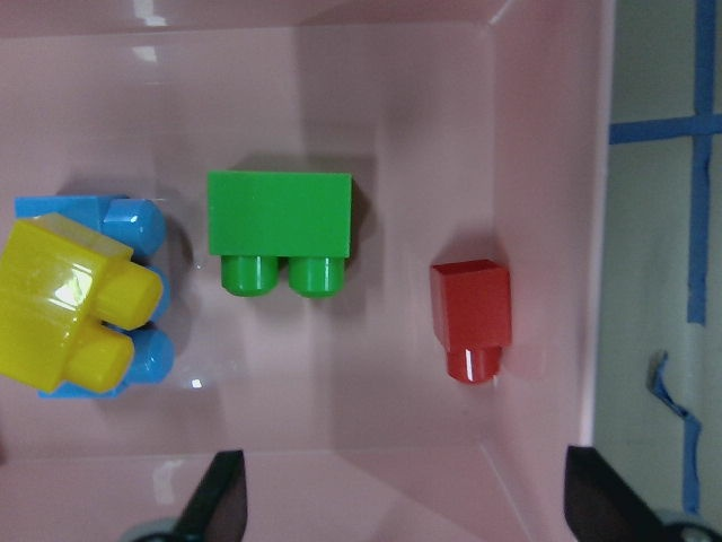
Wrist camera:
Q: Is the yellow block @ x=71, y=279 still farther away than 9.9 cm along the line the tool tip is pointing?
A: No
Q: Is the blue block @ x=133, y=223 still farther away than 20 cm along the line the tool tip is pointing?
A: No
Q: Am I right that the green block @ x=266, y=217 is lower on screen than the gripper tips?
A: No.
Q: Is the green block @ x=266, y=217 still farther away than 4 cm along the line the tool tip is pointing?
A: Yes
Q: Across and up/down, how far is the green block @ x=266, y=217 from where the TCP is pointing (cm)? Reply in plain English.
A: Needs 5.7 cm left and 7.6 cm up to point at the green block @ x=266, y=217.
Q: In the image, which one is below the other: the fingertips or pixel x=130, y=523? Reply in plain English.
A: Pixel x=130, y=523 appears below the fingertips in the image.
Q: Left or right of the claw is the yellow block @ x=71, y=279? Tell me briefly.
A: Left for the yellow block @ x=71, y=279.
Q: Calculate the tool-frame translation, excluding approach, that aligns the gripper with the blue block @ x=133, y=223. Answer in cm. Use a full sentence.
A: It's 11.9 cm left and 7.3 cm up in the gripper's frame.
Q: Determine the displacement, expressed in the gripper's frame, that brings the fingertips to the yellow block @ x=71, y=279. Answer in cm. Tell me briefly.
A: It's 13.4 cm left, 5.0 cm up and 6.3 cm forward.
